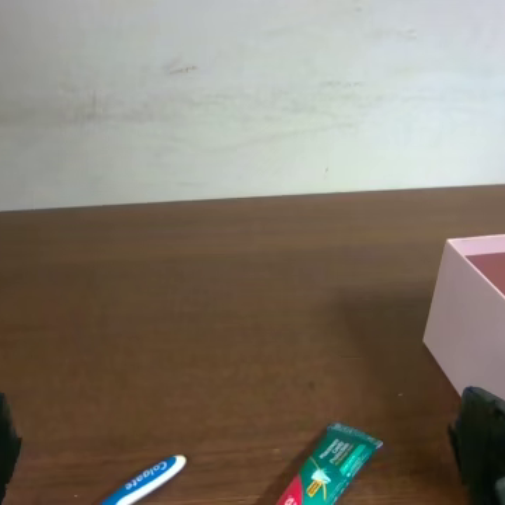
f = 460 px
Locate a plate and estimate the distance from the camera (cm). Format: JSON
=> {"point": null, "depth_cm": null}
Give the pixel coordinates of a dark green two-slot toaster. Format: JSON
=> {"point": null}
